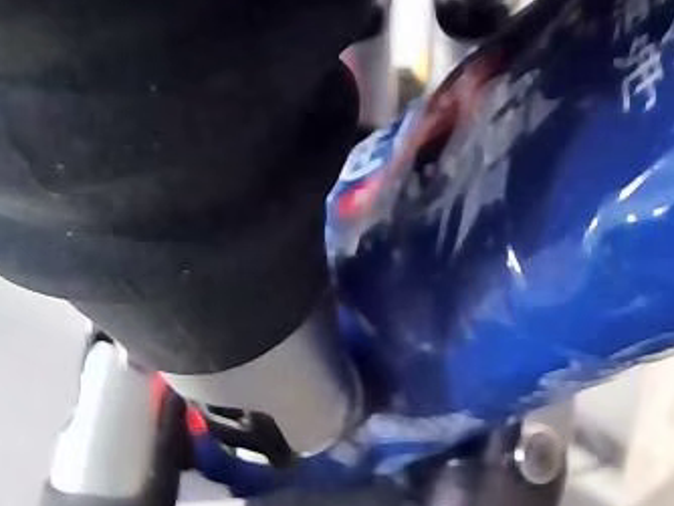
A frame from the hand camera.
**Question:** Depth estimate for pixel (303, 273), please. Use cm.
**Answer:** Pixel (303, 273) sits 7.9 cm from the camera.

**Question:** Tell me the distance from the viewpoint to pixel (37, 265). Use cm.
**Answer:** The estimated depth of pixel (37, 265) from the camera is 7.1 cm.

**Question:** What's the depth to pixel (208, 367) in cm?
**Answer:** From the viewpoint of this photo, pixel (208, 367) is 8.2 cm away.

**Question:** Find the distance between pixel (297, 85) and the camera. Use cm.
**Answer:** Relative to the camera, pixel (297, 85) sits at a depth of 6.5 cm.

